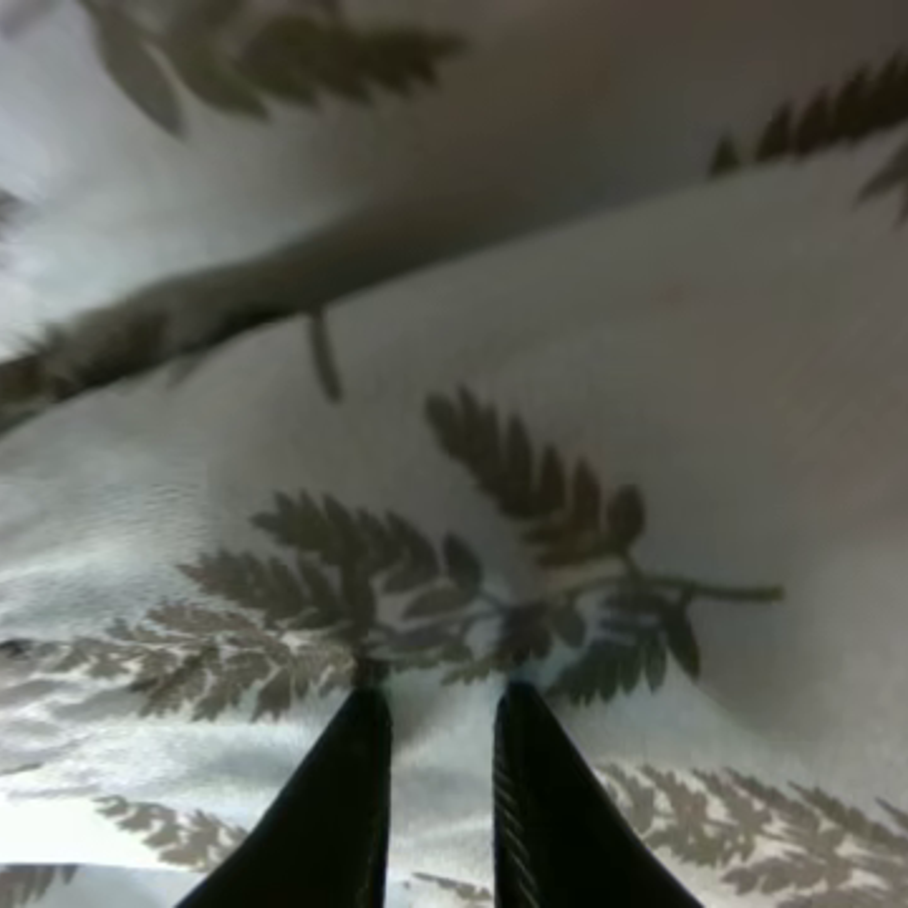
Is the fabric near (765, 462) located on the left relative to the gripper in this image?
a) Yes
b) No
b
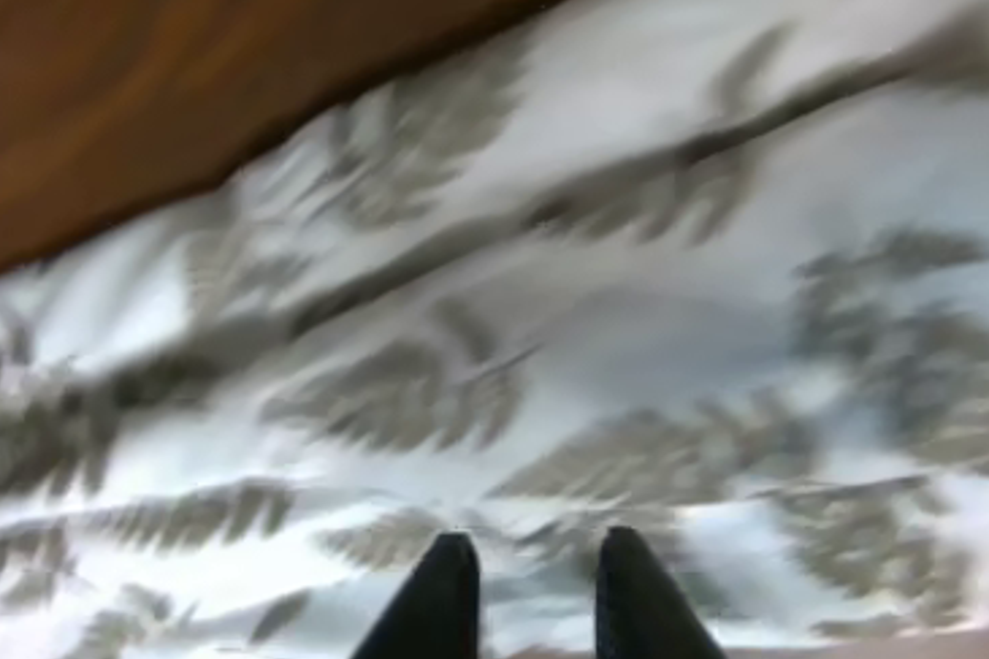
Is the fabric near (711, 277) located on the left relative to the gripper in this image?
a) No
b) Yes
a
